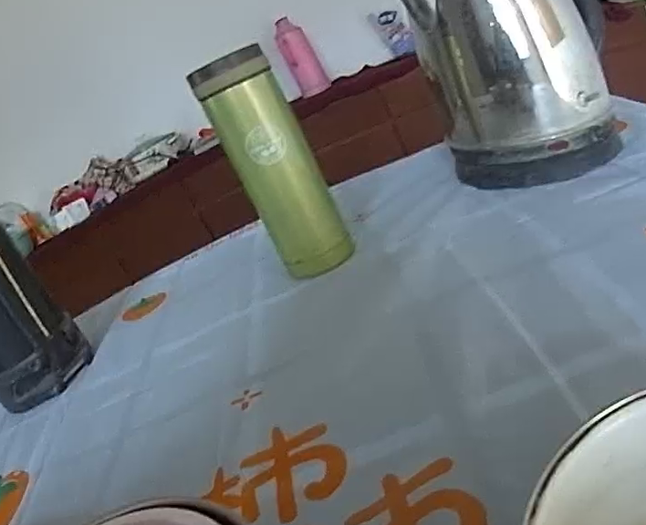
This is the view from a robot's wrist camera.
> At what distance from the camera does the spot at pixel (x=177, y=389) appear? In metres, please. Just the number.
0.374
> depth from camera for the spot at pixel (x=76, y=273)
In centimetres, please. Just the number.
224.4
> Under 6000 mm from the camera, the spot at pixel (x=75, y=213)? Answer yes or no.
yes
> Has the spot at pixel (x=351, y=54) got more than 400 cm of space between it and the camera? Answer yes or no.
no
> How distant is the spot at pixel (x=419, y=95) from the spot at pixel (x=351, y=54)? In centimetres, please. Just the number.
45.7
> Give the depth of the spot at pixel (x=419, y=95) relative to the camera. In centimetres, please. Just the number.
207.2
